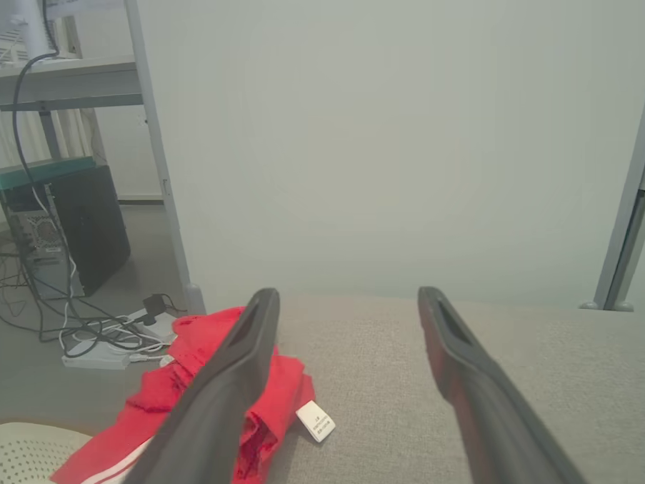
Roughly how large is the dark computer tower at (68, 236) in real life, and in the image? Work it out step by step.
Physical span: about 47.1 cm
Edges: (53, 178), (84, 295)
Span in the image = sqrt((84 - 53)^2 + (295 - 178)^2) = 121 px
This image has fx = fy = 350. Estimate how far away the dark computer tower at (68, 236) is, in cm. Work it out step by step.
Depth = focal length * physical span / span in the image = 350 * 47.1 / 121 = 136.2 cm
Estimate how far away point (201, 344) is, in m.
0.345
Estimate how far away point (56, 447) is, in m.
0.623
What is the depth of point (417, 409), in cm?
32.0
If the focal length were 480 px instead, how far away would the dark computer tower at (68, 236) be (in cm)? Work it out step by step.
Depth = focal length * physical span / span in the image = 480 * 47.1 / 121 = 186.8 cm
